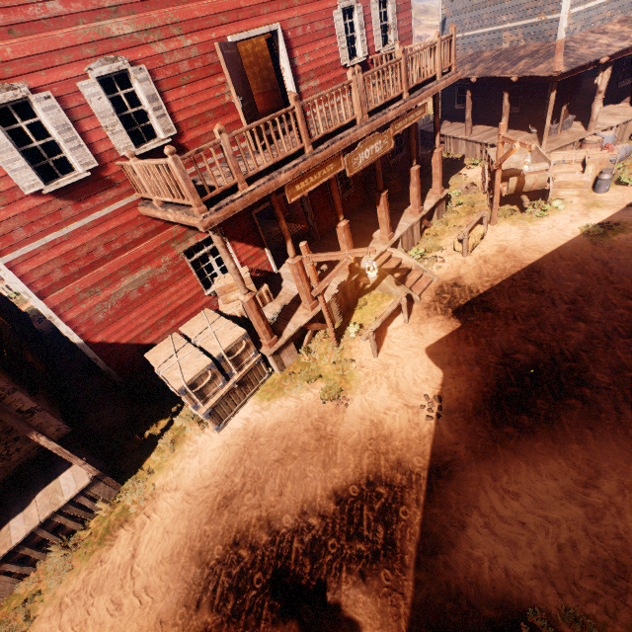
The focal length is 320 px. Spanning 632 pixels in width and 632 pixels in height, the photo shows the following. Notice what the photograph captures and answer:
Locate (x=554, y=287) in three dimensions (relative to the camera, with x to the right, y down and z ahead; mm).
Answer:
(6568, -775, 8703)

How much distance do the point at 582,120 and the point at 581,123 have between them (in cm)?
42

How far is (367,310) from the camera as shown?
393 inches

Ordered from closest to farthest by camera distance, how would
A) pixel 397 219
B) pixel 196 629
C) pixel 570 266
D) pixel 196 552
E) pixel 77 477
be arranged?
pixel 196 629, pixel 196 552, pixel 77 477, pixel 570 266, pixel 397 219

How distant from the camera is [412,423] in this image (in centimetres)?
686

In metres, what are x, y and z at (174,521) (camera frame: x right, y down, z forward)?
(-2.97, 4.32, 6.62)

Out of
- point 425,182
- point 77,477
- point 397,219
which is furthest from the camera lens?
point 425,182

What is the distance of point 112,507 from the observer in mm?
7203

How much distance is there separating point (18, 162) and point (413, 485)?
9667 millimetres

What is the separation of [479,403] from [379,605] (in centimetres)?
412

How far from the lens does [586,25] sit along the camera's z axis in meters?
12.4

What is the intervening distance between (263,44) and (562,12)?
11507mm

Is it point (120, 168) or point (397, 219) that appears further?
point (397, 219)

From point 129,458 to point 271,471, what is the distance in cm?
400

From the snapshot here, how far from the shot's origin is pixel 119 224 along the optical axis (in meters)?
7.52

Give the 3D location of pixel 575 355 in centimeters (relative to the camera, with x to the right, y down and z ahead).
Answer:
(580, 87, 707)

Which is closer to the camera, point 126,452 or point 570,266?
point 126,452

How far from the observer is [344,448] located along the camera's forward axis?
6.84 m

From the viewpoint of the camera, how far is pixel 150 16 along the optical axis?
6.78m

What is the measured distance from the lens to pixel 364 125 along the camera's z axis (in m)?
7.71

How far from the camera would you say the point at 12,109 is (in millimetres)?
5816

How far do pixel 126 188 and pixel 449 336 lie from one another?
8.79 metres

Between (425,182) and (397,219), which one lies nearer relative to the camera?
(397,219)
